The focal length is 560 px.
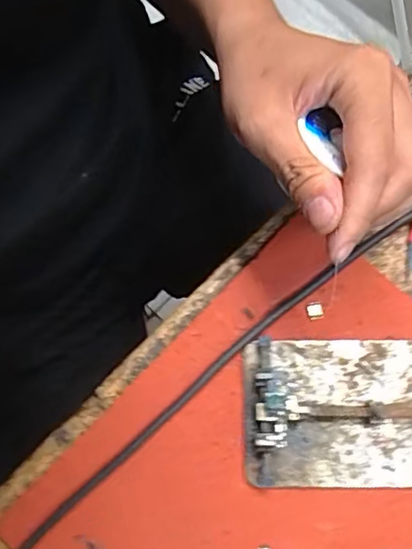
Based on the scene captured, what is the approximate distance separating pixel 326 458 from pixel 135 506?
0.11 meters

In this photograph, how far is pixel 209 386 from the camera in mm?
323

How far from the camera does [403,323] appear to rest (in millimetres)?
331

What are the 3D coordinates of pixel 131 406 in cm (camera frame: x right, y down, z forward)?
(-4.3, 7.6, 32.4)

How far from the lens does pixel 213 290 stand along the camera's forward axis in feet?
1.12

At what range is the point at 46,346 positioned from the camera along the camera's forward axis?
1.624 ft

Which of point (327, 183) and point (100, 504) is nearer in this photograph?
point (327, 183)

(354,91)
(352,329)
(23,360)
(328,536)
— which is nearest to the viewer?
(354,91)

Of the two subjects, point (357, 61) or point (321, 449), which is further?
point (321, 449)

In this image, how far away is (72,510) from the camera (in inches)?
11.97

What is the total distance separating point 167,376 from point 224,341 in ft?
0.13

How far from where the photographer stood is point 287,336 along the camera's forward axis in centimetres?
32.8

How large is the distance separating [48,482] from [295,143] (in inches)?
8.81

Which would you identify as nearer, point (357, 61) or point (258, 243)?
point (357, 61)

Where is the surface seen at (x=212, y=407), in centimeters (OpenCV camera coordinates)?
(0.4, 7.6, 32.0)

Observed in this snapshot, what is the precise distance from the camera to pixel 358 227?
9.94 inches

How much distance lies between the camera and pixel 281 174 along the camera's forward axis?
269 millimetres

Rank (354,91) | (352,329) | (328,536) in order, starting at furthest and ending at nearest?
(352,329) > (328,536) > (354,91)

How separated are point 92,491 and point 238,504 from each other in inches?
3.16

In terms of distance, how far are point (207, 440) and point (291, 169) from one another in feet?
0.51

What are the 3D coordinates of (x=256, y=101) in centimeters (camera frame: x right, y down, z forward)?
(2.4, -8.2, 26.8)

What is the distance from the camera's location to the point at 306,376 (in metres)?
0.32

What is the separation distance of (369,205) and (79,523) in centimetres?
22.3
